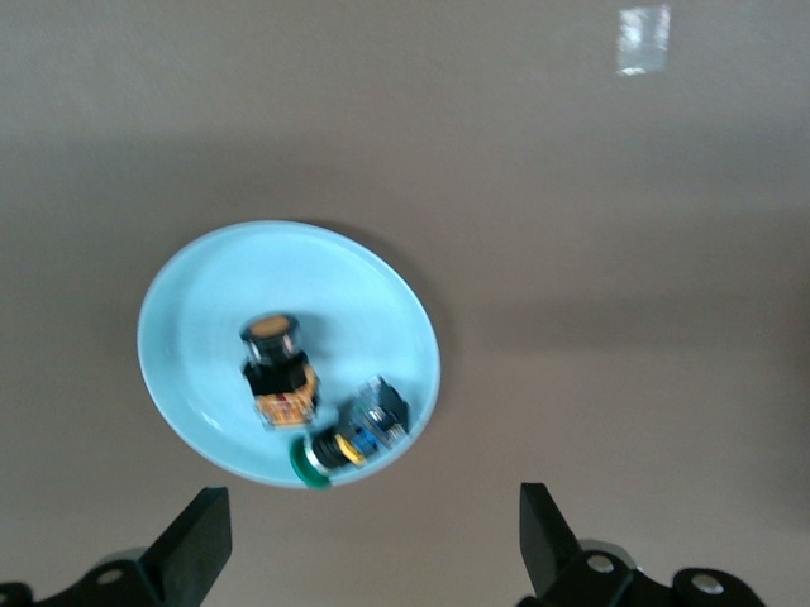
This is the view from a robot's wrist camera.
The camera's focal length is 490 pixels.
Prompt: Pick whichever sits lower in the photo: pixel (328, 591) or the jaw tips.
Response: In the photo, pixel (328, 591) appears lower than the jaw tips.

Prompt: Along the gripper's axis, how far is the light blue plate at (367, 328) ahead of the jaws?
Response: The light blue plate at (367, 328): 15.2 cm.

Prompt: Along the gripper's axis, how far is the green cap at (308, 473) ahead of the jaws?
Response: The green cap at (308, 473): 15.2 cm.

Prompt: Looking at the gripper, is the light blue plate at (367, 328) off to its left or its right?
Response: Going by the photo, left.

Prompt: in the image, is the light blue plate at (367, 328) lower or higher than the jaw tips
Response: The light blue plate at (367, 328) is higher in the image.

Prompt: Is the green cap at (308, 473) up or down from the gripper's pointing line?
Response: It's down.

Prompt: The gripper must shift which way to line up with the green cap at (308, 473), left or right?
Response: Confirmed: left.

